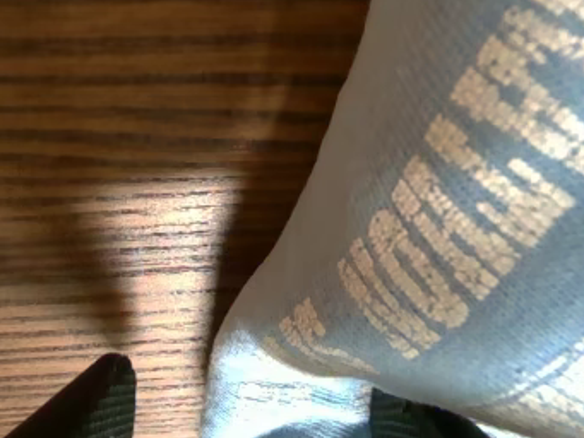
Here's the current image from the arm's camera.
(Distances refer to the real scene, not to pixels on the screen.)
The distance of pixel (146, 11) from pixel (144, 219) is about 33 mm.
The distance of pixel (555, 192) from pixel (315, 154) is about 33 mm.
The distance of pixel (408, 35) from pixel (206, 349) is about 68 mm.
Along the camera's viewing axis, pixel (555, 192) is 74 mm out.
Pixel (206, 349) is farther from the camera than pixel (466, 271) by 27 mm.
From the viewpoint of this photo, pixel (408, 35) is 70 mm away.
Pixel (315, 154) appears at a camera distance of 85 mm.
